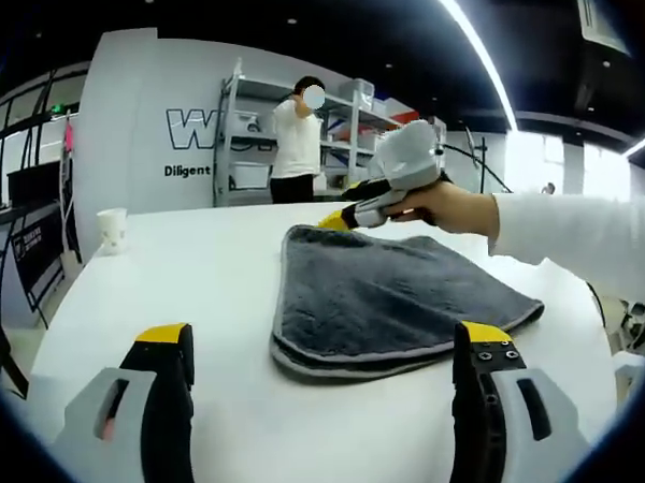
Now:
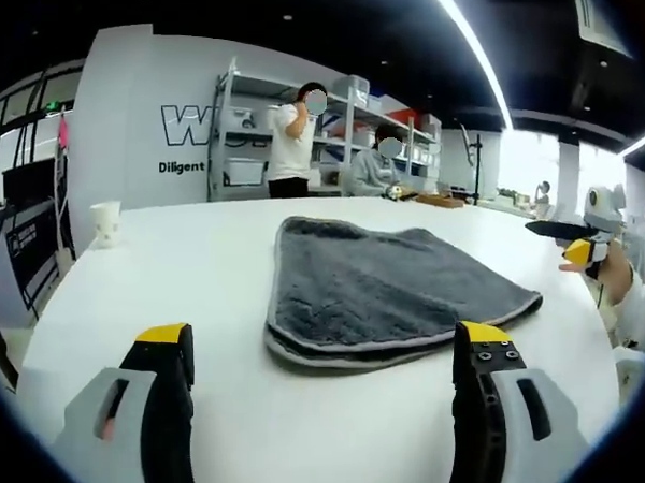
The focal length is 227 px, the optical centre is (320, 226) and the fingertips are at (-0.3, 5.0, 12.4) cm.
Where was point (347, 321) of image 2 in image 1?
[350, 332]
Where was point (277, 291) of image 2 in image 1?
[283, 301]
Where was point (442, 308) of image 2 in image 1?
[443, 319]
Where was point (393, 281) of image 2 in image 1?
[396, 291]
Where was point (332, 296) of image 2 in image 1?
[336, 307]
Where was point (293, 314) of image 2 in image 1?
[298, 325]
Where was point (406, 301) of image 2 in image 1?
[408, 311]
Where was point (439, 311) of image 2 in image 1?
[440, 322]
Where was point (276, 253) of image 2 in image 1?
[282, 262]
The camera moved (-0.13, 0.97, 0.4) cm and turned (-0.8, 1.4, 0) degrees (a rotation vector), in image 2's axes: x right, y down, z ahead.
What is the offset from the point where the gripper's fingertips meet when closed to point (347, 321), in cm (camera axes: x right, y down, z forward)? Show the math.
Match in image 1: (350, 332)
Lens distortion: small
Corrected for the turn = (350, 332) rotated by (0.8, -1.4, 0) degrees = (344, 328)
Parallax in y = 328 − 321 = 7 px, too small to triangulate
Estimated depth ≈ 18.0 cm
Right of the camera ≈ 2.3 cm
Down from the camera ≈ 8.1 cm
Offset = (right, down, depth) − fingertips = (2.3, 8.1, 18.0) − (-0.3, 5.0, 12.4) = (2.6, 3.1, 5.6) cm
Between the fingers? no
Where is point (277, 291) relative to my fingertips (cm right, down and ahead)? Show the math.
Match in image 1: (283, 301)
Lens distortion: small
Corrected for the turn = (283, 301) rotated by (0.8, -1.4, 0) degrees = (277, 298)
Parallax in y = 298 − 291 = 7 px, too small to triangulate
Estimated depth ≈ 23.1 cm
Right of the camera ≈ -4.5 cm
Down from the camera ≈ 6.9 cm
Offset = (right, down, depth) − fingertips = (-4.5, 6.9, 23.1) − (-0.3, 5.0, 12.4) = (-4.2, 1.9, 10.7) cm
Between the fingers? no
